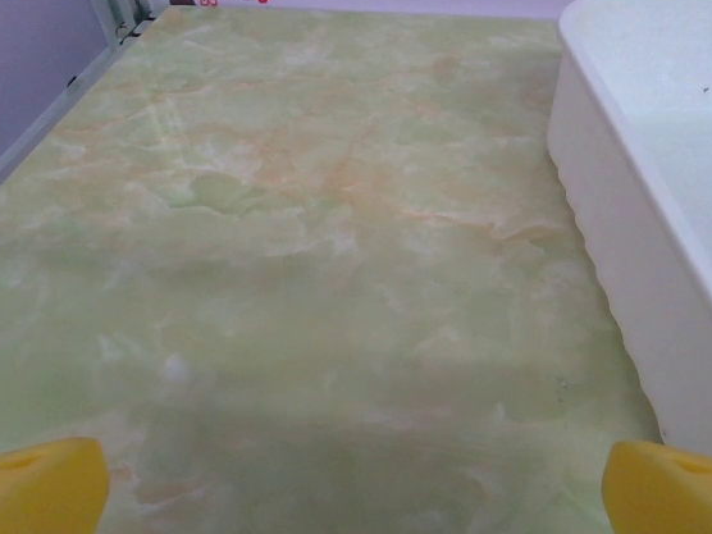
- depth at the spot at pixel 16,341: 19.0 centimetres.
- sensor-to-spot at pixel 542,101 distance: 29.2 centimetres.
- the spot at pixel 85,165 camera distance: 26.2 centimetres.
- measured distance the spot at pixel 16,341 to the spot at pixel 85,165: 11.0 centimetres.
- which farther the spot at pixel 642,466 vs the spot at pixel 227,425: The spot at pixel 227,425.
